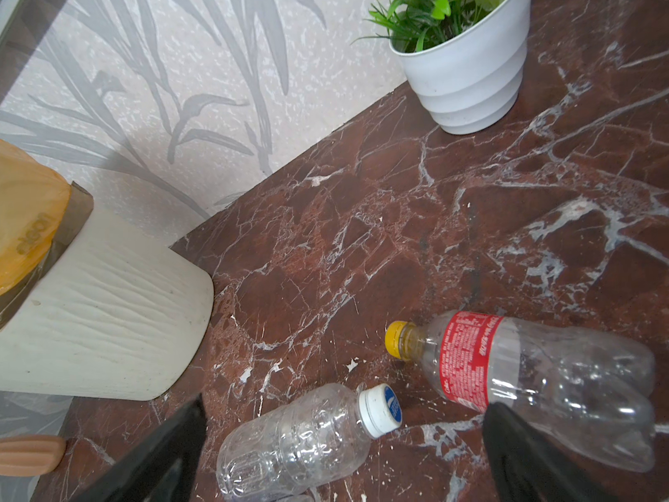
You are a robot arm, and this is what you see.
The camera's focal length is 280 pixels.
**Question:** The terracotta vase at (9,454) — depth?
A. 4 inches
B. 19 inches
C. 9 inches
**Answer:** B.

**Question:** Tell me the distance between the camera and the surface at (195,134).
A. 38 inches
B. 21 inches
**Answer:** B.

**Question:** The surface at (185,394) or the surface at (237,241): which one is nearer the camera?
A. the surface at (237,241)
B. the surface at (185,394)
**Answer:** B.

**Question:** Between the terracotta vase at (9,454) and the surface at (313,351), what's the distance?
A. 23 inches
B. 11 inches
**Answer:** A.

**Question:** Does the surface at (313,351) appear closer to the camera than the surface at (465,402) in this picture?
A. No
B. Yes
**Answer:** A.

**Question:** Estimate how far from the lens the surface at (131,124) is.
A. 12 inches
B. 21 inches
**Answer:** B.

